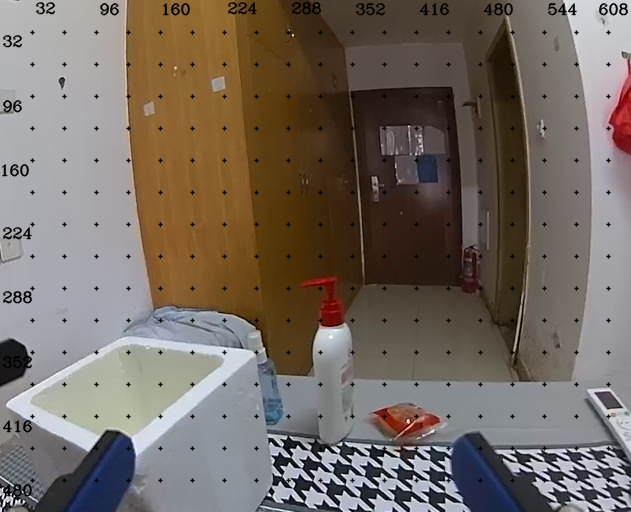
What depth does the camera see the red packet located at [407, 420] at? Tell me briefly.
0.42 m, roughly.
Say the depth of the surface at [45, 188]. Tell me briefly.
Looks like 1.15 m.
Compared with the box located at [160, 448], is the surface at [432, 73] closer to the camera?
nope
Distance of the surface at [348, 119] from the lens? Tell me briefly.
Roughly 3.63 m.
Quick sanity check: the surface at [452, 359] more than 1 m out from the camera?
yep
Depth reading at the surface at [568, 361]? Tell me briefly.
1.22 m.
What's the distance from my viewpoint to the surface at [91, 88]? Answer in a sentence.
The camera is 1.34 m from the surface at [91, 88].
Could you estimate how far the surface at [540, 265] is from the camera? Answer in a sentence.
The depth is 1.68 m.
